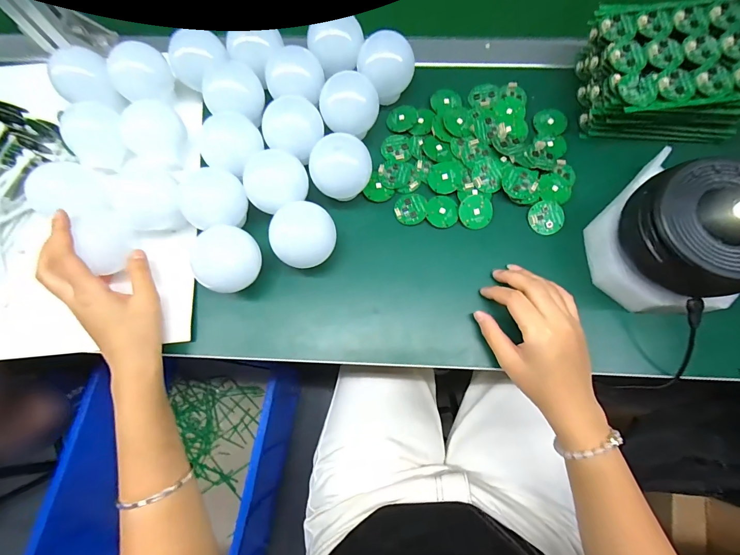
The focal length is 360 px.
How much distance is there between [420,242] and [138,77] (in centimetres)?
34.3

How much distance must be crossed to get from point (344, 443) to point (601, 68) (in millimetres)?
540

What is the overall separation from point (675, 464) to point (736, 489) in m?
0.07

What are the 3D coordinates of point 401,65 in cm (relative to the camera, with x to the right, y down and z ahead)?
(3.3, -22.0, 36.8)

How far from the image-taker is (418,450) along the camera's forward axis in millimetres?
480

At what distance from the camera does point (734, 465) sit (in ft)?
1.78

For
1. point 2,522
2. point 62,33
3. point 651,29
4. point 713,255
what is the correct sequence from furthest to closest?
1. point 2,522
2. point 62,33
3. point 651,29
4. point 713,255

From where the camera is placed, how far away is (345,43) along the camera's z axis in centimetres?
37.3

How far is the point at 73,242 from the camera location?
0.30 meters

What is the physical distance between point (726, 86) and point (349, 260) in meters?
0.38

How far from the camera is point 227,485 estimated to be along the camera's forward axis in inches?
36.53

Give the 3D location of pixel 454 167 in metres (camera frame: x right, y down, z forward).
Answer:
(0.089, -0.117, 0.375)

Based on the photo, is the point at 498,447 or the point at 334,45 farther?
the point at 498,447

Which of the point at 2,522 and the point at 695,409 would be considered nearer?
the point at 695,409

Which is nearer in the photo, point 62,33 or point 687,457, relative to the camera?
point 62,33

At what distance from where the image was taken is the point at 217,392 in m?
1.02

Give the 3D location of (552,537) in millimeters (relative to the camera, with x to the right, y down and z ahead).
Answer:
(213, 304, 415)

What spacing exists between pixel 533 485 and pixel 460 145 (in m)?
0.43

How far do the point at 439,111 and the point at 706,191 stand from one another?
25.0 centimetres

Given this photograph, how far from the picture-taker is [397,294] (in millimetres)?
358

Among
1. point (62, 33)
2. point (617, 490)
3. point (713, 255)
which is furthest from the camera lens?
point (62, 33)

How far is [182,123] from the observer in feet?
1.26

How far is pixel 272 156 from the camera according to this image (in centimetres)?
34.4
